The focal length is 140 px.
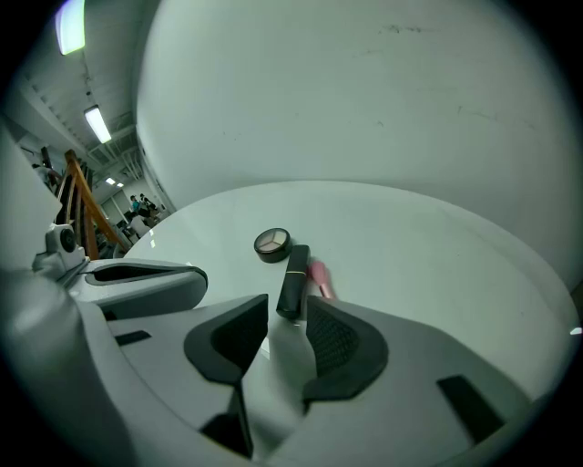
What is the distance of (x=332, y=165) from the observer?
12.15 inches

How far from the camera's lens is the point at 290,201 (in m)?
0.292

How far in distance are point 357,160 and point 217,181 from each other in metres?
0.674

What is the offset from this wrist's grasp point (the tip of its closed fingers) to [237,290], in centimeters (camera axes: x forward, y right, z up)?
(3.8, -5.3, -1.8)

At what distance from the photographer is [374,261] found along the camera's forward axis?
0.432ft

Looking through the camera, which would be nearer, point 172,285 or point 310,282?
point 172,285

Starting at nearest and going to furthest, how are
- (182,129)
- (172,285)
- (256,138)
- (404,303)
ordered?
(172,285) → (404,303) → (256,138) → (182,129)

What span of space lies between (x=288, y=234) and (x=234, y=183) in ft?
1.727

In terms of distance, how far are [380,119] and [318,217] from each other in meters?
0.229

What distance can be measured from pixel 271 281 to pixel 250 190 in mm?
361

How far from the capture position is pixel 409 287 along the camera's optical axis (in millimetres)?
98

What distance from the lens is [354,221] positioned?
19.0 cm

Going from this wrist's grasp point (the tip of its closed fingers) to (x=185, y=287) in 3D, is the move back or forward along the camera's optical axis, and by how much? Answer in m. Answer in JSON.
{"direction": "back", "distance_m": 0.032}

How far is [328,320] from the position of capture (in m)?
0.073

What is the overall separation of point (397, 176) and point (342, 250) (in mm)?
227

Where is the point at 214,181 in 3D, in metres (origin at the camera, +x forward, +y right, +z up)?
(0.686, -0.415, 0.258)

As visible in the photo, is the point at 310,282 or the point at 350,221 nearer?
the point at 310,282

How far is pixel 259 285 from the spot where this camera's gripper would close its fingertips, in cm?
4.7

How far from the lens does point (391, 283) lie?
10.8cm

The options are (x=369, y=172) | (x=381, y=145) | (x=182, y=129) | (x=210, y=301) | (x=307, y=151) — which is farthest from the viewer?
(x=182, y=129)

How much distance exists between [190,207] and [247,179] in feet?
0.895

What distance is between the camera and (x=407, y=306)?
0.086 m

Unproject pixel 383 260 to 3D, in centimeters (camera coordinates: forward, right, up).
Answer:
(12.9, 10.1, -3.4)

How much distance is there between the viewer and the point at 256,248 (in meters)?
0.170

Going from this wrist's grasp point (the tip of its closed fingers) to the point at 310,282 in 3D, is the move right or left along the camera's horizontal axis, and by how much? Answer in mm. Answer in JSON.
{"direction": "right", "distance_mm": 28}

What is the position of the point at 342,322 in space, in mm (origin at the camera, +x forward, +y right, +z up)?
(62, 28, -50)
